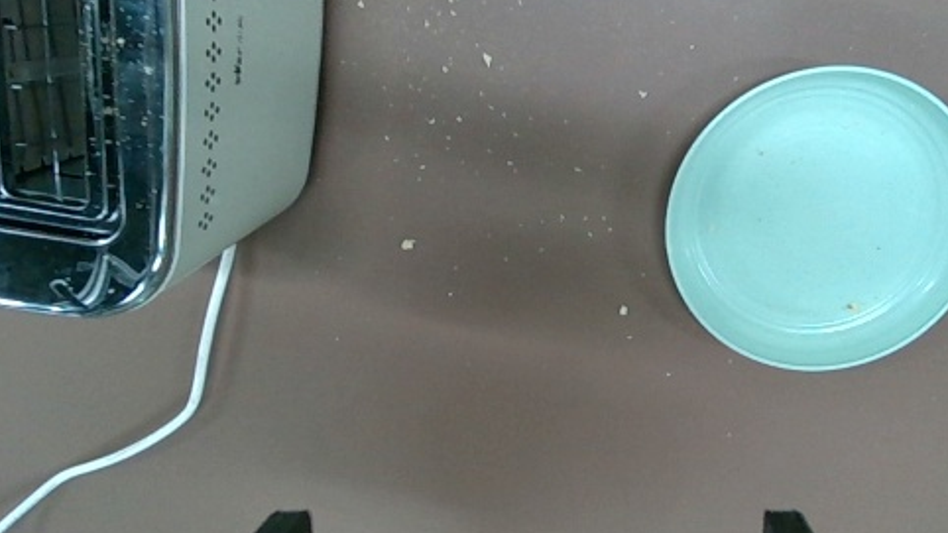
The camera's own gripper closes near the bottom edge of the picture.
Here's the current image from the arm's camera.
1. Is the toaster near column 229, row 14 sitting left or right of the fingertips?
left
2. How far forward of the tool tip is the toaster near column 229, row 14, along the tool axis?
18.7 cm
